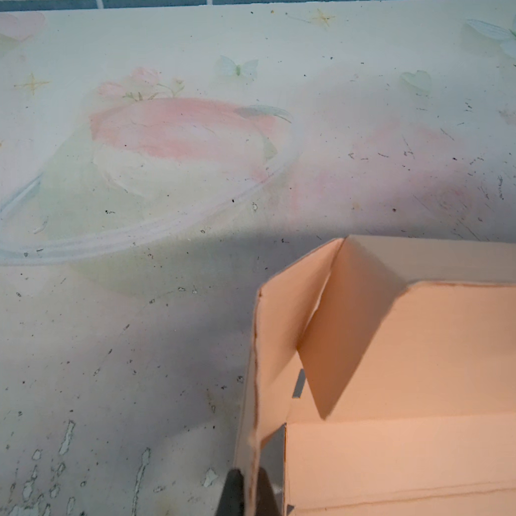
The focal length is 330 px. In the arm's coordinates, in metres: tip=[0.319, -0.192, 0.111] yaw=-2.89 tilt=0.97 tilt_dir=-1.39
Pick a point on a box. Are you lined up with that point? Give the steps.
Box: pixel (404, 441)
Where the gripper would land if lowered straight down: (247, 472)
Error right in the picture ~ 0.098 m
Error up in the picture ~ 0.016 m
Picture right, in the arm's axes = (cos(yaw), sin(yaw)) = (cos(-2.89), sin(-2.89)) = (-0.969, -0.249)
Picture up, in the arm's axes = (-sin(yaw), cos(yaw)) = (0.249, -0.969)
Move = error right * picture right + error up * picture up = 0.098 * (-0.969, -0.249) + 0.016 * (0.249, -0.969) = (-0.091, -0.040) m
Target = tip + move = (0.319, -0.192) + (-0.091, -0.040) = (0.228, -0.232) m
Length of the move = sqrt((-0.091)**2 + (-0.040)**2) = 0.099 m
Lined up (within 0.02 m)? 0.099 >= 0.02, so no
